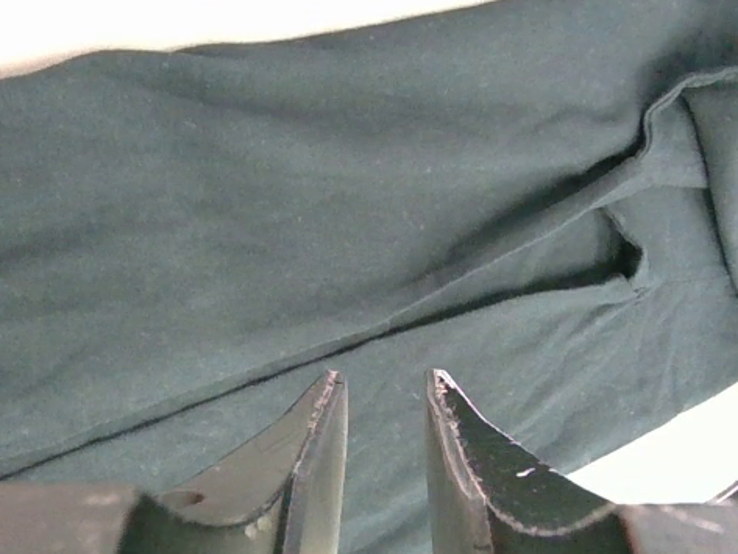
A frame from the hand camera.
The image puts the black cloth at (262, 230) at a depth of 21.1 cm.
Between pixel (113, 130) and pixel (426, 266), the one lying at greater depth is pixel (426, 266).
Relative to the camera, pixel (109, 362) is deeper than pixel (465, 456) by 10.7 cm.
